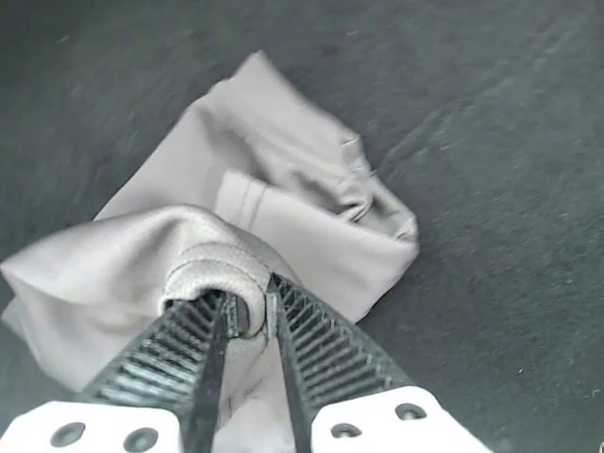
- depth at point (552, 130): 7.6 inches
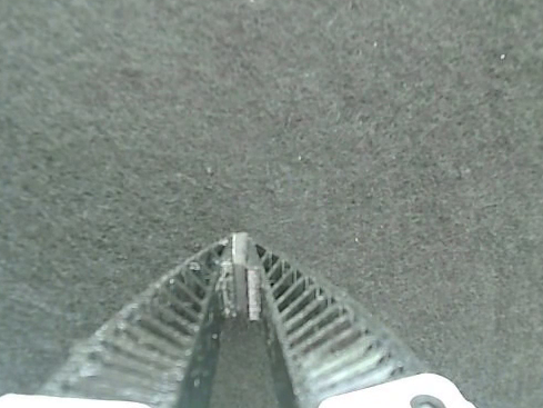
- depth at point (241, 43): 6.3 inches
